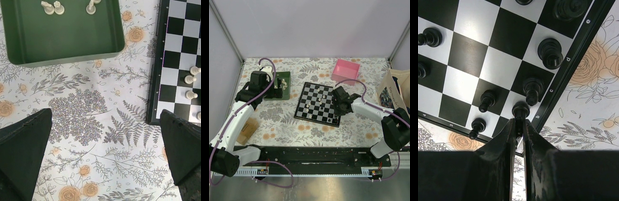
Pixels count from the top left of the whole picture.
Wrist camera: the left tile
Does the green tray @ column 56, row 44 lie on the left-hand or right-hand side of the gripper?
left

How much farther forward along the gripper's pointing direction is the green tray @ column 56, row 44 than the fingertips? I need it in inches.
about 8 inches

